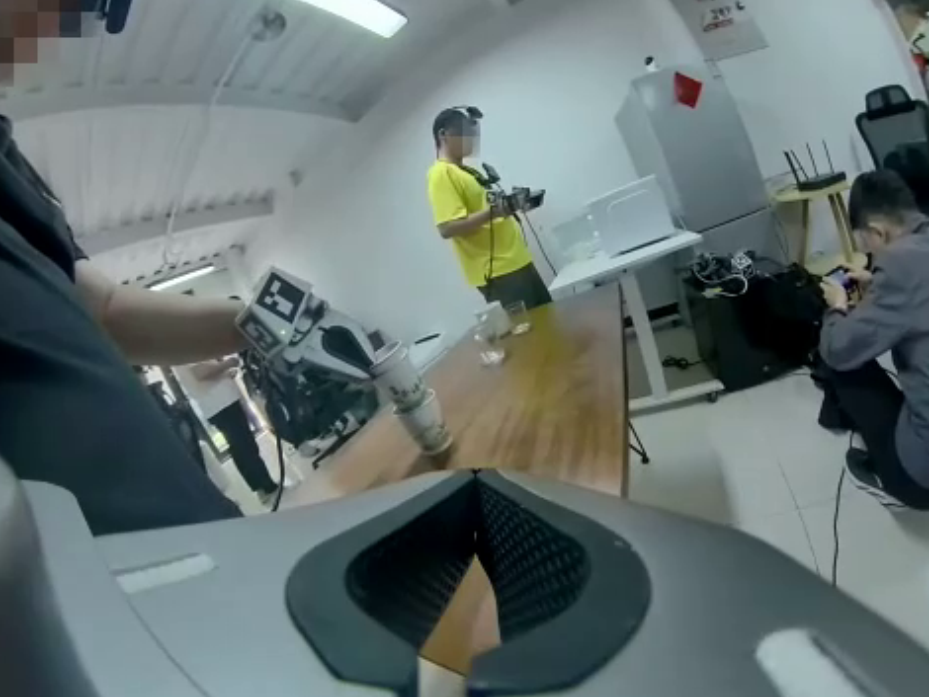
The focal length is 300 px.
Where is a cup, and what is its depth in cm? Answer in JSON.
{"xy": [396, 372], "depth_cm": 41.4}
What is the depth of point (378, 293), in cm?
311.2
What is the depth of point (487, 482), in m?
0.095
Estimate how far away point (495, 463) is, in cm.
37.0
